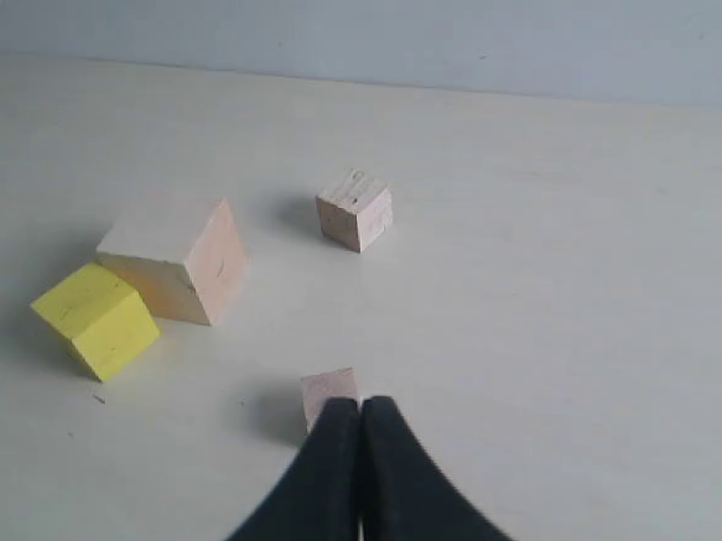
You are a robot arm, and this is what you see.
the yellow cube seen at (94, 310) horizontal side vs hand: Left.
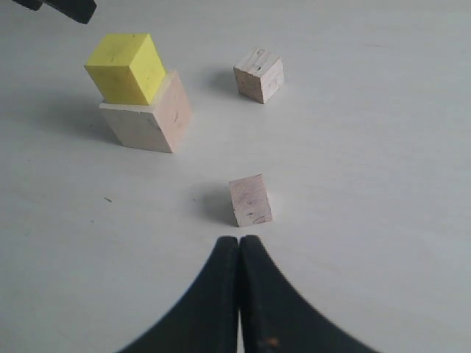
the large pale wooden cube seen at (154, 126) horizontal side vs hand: Left.
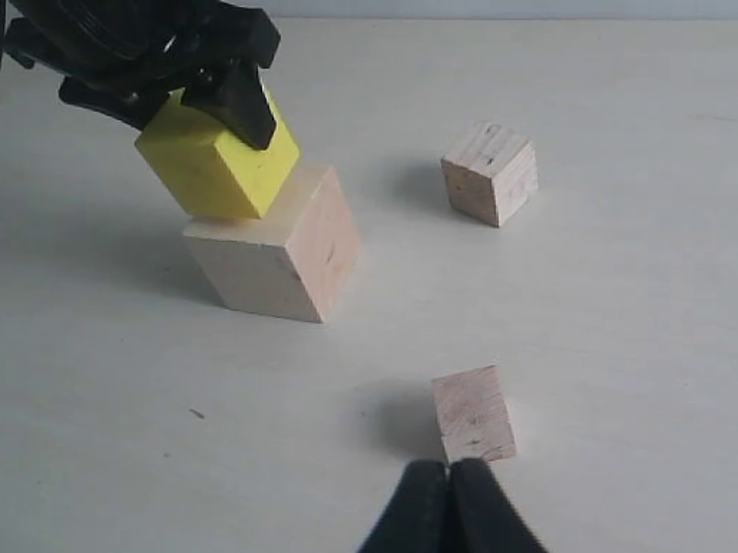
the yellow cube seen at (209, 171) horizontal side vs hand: Left.
